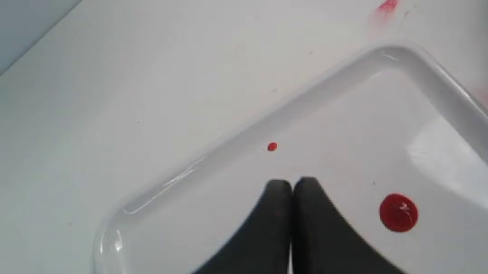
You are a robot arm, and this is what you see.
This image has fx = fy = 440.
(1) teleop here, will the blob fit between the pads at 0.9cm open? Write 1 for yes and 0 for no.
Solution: 0
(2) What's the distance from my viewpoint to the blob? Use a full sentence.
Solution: From the lens, the blob is about 25.9cm away.
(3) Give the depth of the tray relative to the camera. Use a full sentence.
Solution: Along the camera's viewing axis, the tray is 31.5cm out.
